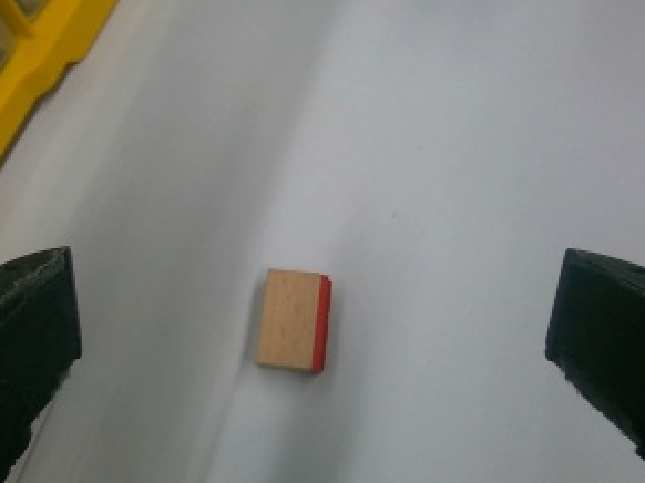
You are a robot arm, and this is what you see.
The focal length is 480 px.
How wide is the small wooden block from the gripper's point of view?

The width across the small wooden block works out to 1 inch.

